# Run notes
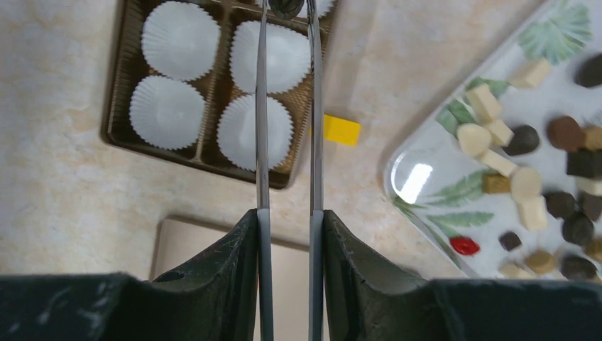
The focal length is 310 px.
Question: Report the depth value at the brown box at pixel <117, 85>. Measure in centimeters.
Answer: about 30.1 cm

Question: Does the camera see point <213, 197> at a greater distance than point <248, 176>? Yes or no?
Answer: yes

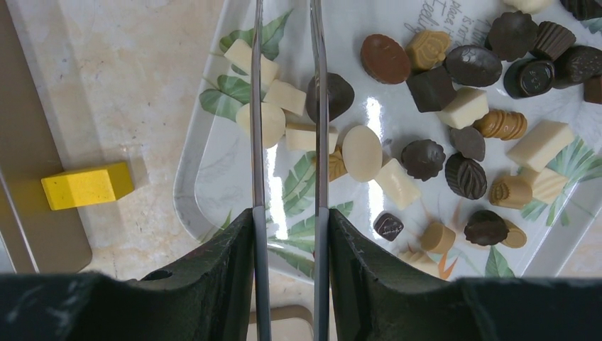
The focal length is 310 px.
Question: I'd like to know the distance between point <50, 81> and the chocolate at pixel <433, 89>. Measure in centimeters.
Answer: about 27.4 cm

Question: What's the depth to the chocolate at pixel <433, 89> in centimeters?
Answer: about 19.6 cm

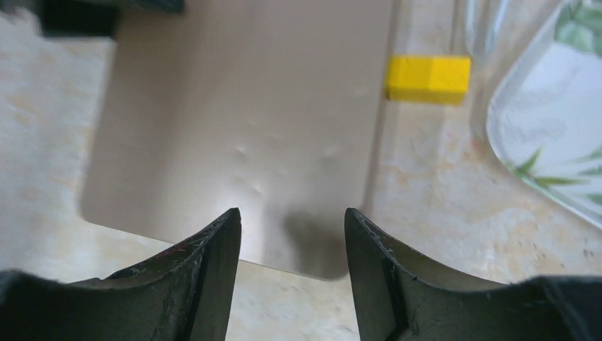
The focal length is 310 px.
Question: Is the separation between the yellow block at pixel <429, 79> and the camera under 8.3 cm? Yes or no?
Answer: no

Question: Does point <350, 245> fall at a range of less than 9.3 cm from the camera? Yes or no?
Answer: no

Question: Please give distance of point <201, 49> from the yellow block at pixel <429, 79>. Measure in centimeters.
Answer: about 15.5 cm

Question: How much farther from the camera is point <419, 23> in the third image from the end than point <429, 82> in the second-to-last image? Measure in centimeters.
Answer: 12.5 cm

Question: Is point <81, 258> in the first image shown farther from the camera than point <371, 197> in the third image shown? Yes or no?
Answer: yes

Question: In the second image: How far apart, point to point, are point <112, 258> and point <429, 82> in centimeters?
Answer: about 28.4 cm

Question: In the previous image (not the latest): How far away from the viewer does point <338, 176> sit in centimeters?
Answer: about 22.0 cm

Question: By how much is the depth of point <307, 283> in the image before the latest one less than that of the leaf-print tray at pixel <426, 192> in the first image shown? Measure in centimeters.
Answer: 9.9 cm

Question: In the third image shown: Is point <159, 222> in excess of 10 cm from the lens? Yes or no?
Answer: yes

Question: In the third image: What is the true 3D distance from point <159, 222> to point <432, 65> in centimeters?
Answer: about 21.0 cm

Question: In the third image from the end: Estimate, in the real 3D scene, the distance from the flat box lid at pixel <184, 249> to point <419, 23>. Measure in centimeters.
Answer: about 36.7 cm

